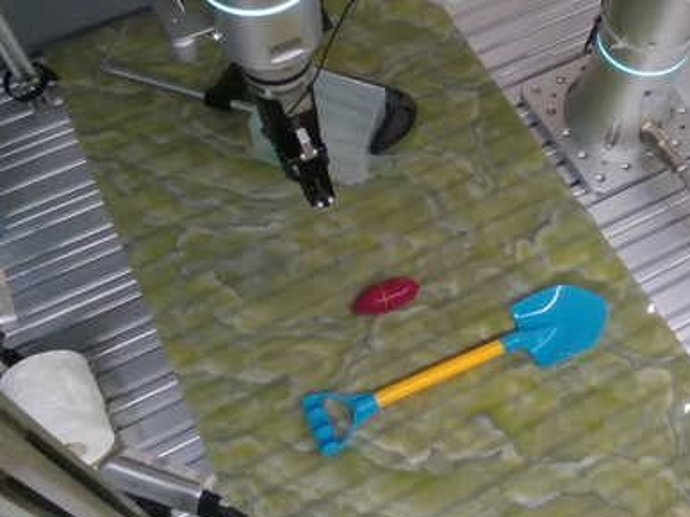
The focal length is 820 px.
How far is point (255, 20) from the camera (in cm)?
68.5
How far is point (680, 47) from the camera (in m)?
1.046
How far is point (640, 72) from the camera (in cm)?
107.7
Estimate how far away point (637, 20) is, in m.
1.011
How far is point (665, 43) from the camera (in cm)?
103.0
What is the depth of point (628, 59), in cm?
106.7
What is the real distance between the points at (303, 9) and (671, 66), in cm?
56.4
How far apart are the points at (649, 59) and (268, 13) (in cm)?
55.7
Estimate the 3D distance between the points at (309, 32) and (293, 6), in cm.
4.3
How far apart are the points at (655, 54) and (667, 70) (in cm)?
4.4
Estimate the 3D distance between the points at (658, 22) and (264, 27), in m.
0.522
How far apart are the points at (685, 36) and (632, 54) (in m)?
0.068
